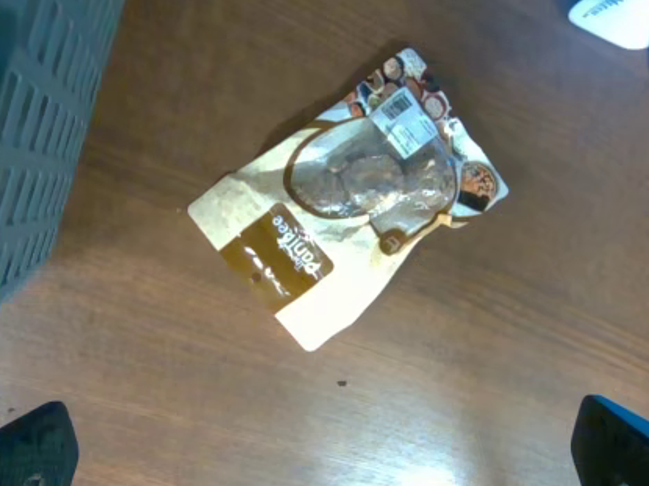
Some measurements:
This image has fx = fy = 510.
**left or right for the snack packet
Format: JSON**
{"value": "left"}

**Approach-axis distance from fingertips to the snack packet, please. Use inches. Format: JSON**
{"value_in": 12}

